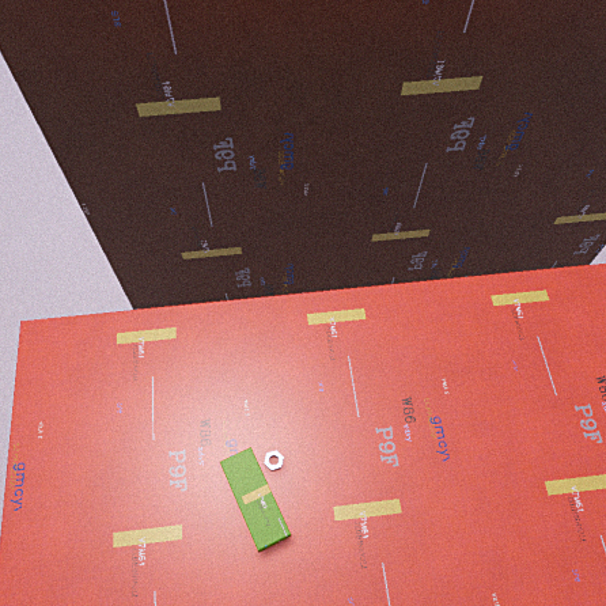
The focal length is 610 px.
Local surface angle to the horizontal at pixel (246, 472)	0 deg
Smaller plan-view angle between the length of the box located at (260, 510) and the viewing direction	27 deg
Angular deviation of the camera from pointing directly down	28 deg
